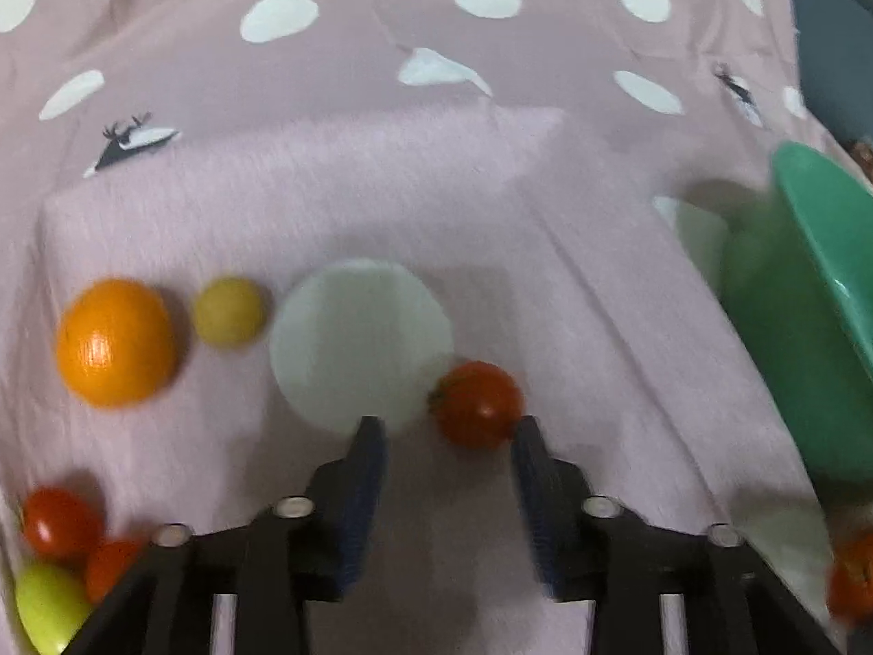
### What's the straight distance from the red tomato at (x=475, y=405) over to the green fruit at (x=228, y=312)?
8.8 cm.

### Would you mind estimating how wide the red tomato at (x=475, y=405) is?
2.7 cm.

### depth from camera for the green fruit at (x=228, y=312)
13.0 cm.

